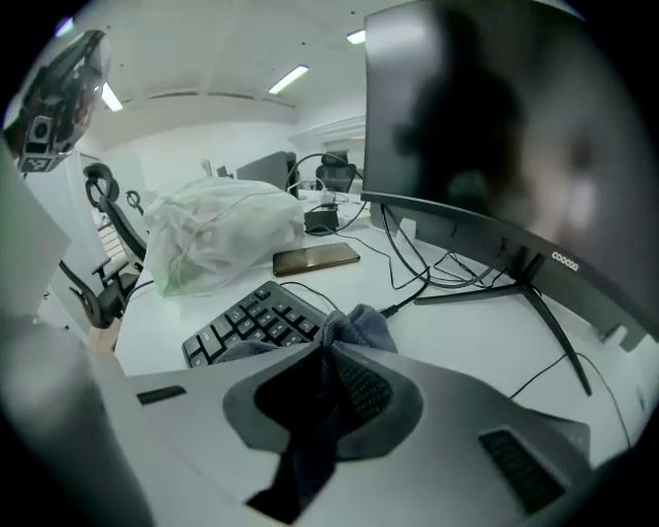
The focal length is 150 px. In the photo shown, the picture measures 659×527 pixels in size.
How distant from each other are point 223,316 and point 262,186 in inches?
9.12

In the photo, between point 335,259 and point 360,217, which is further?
point 360,217

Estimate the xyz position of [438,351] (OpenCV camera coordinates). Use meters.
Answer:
(0.111, 0.090, 0.129)

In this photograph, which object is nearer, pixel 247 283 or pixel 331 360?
pixel 331 360

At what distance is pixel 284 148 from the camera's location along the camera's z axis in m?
3.661

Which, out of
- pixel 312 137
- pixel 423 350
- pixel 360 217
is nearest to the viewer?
pixel 423 350

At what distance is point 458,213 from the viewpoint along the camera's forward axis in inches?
6.15

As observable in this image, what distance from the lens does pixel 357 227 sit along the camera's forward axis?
0.433 m

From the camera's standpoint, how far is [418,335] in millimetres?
149

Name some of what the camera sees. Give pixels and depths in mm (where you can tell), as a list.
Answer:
- dark blue-grey cloth [356, 324]
- black monitor [484, 134]
- black keyboard [249, 320]: 145 mm
- dark phone [316, 257]: 280 mm

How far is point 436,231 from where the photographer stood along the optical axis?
28.8cm

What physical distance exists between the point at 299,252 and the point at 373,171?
194mm

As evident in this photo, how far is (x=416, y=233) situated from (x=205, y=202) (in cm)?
41.6

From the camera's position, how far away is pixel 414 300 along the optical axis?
190mm

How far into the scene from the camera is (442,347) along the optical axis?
132 mm

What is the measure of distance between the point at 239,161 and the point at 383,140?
4.399 m

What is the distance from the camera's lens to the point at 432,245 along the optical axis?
307 millimetres

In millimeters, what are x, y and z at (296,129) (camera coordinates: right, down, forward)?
(-993, -3907, 3610)
